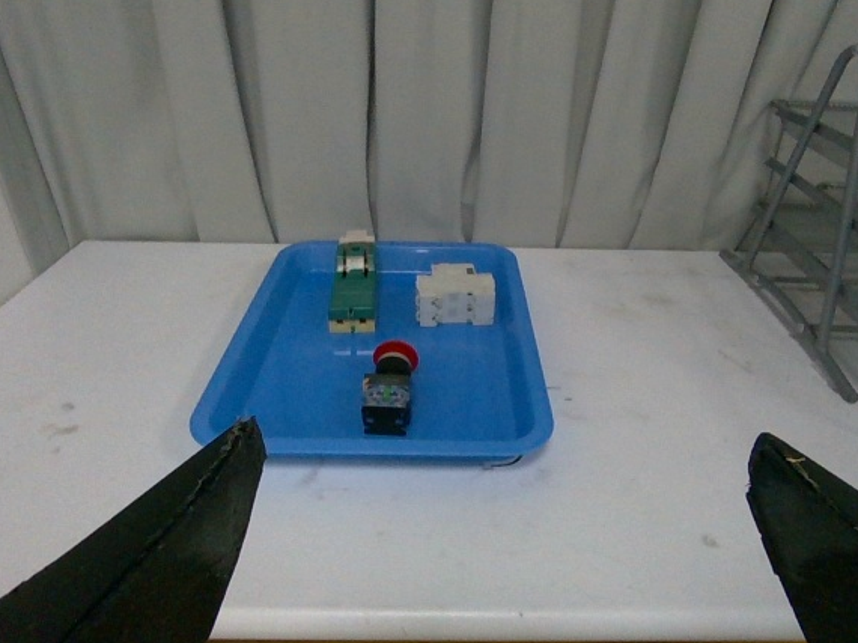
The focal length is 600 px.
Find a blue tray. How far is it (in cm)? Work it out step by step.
Location: (289, 374)
Endpoints: (227, 348), (537, 354)
Apparent span = √((537 - 227)² + (354 - 348)²) = 310 px
True span ≈ 26.4 cm
Distance = focal length × true span / apparent span = 600 × 26.4 / 310 = 51.1 cm
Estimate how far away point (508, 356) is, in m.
0.55
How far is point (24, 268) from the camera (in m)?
0.67
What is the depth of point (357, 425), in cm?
47.6
